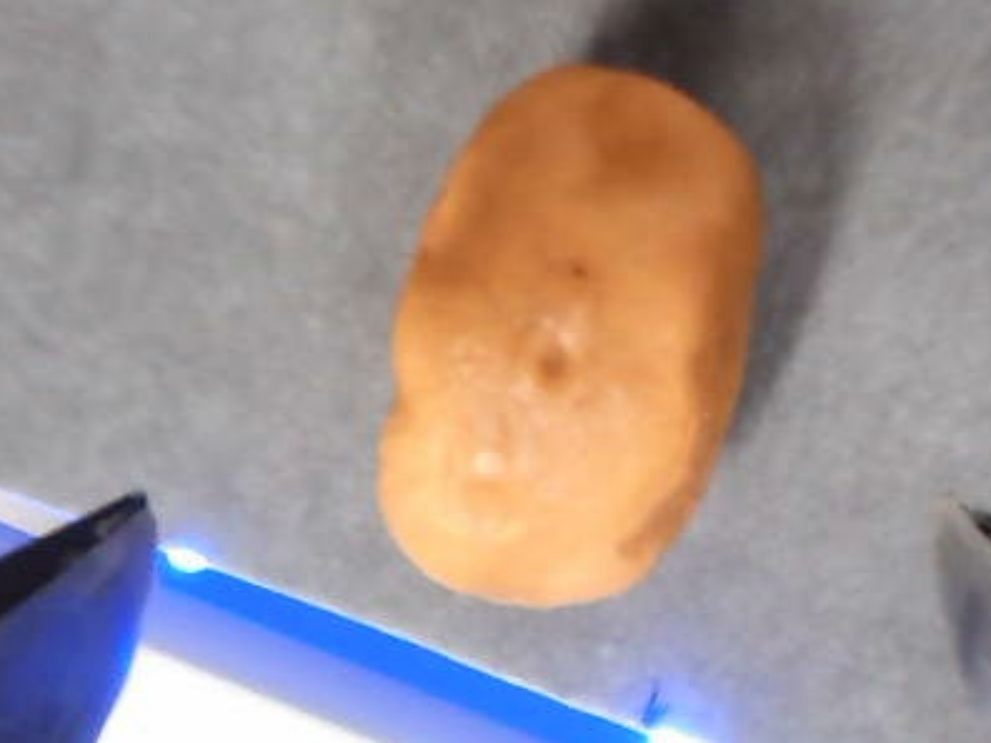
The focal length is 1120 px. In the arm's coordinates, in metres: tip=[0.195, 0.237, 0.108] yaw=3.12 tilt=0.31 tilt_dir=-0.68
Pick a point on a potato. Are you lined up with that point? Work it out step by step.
Potato: pixel (574, 341)
Spot straight below the gripper: (643, 466)
Error right in the picture ~ -0.010 m
Error up in the picture ~ 0.019 m
Picture right, in the arm's axes = (cos(yaw), sin(yaw)) = (cos(3.12), sin(3.12)) = (-1.000, 0.022)
Picture up, in the arm's axes = (-sin(yaw), cos(yaw)) = (-0.022, -1.000)
Move = error right * picture right + error up * picture up = -0.010 * (-1.000, 0.022) + 0.019 * (-0.022, -1.000) = (0.010, -0.019) m
Target = tip + move = (0.195, 0.237) + (0.010, -0.019) = (0.205, 0.218) m
Length of the move = sqrt(0.010**2 + (-0.019)**2) = 0.021 m
Lined up (within 0.02 m)? 0.021 >= 0.02, so no
